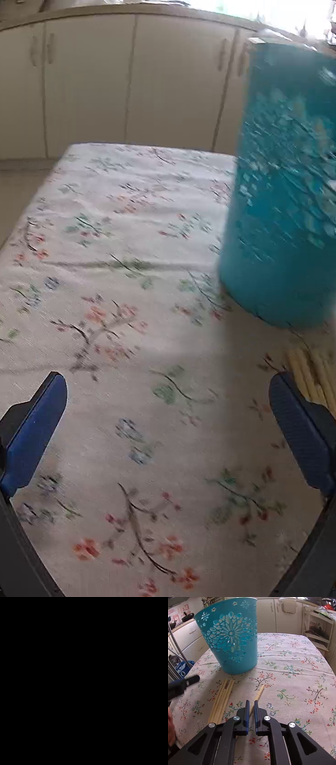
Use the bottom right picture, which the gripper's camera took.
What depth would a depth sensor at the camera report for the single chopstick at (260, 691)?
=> 14.6 centimetres
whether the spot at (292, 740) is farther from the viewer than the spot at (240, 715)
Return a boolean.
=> false
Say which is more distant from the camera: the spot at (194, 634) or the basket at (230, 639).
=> the spot at (194, 634)
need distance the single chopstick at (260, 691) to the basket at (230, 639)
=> 10.7 centimetres
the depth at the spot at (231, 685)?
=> 16.7 centimetres
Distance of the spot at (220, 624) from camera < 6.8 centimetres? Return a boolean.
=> false
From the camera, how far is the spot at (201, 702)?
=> 14.8 centimetres
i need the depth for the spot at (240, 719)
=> 7.3 centimetres
